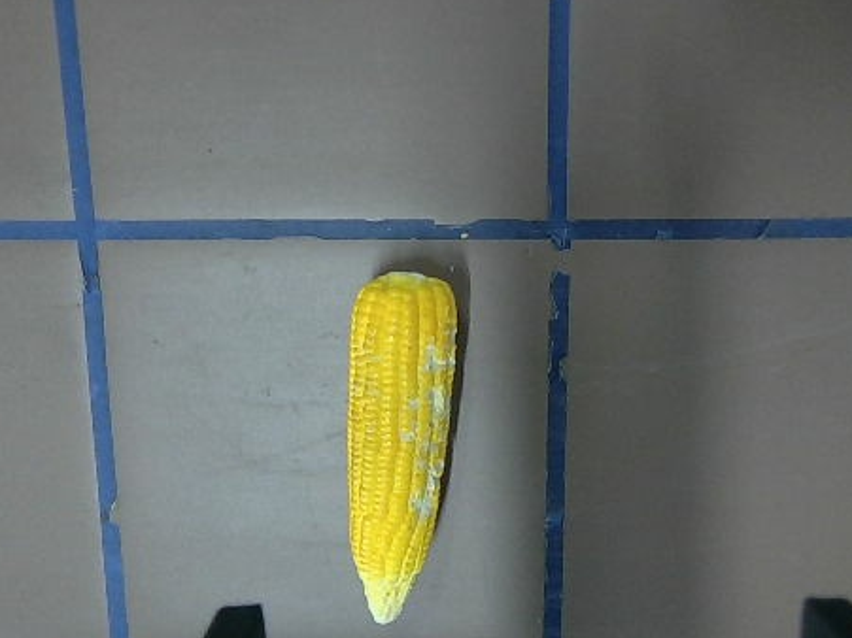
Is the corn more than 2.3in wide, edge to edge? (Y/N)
N.
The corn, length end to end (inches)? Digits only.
7.2
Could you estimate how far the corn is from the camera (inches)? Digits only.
16.0
